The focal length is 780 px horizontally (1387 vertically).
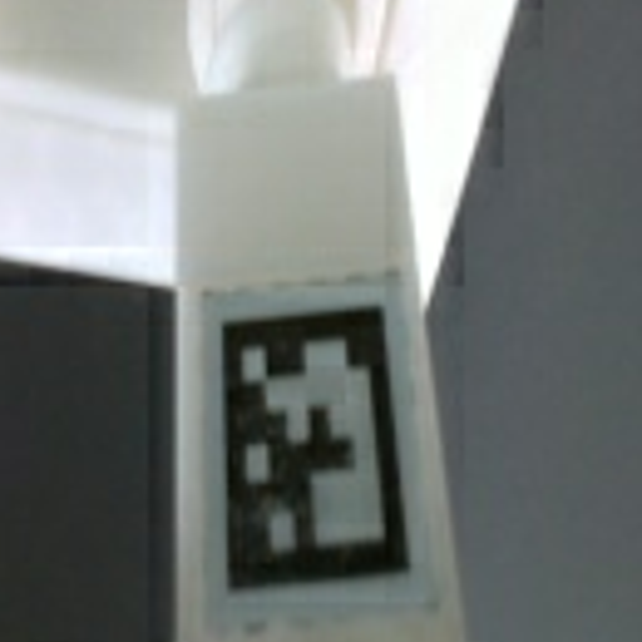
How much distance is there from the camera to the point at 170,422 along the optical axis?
21.4 centimetres

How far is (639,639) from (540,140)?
0.147 metres

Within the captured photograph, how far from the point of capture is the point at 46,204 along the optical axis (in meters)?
0.142

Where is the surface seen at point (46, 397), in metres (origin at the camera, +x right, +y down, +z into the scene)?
(-0.073, 0.012, 0.205)

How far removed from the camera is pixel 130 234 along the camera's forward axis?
146 mm

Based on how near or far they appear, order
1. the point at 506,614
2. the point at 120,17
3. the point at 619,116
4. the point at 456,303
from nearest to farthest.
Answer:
the point at 120,17, the point at 619,116, the point at 456,303, the point at 506,614

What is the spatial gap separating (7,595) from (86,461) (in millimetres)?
47

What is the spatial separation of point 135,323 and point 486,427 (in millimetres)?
102

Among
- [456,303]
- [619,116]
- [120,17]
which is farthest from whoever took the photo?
[456,303]

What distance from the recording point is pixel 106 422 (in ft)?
0.692

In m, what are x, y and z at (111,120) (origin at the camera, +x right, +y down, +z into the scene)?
(-0.037, -0.020, 0.136)

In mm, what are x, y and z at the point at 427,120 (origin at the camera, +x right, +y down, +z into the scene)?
(19, -20, 142)

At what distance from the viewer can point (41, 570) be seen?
23.6 centimetres

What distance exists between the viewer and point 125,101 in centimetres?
13.5

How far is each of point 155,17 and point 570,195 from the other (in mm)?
105

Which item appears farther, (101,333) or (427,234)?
(101,333)

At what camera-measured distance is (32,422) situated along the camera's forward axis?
20.8 cm

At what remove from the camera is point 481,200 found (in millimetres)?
192

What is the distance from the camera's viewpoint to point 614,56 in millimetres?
178

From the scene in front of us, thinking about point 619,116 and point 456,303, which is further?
point 456,303

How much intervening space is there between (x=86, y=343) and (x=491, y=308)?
0.106m

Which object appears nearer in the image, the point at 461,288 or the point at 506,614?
the point at 461,288

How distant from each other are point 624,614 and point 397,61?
0.188m
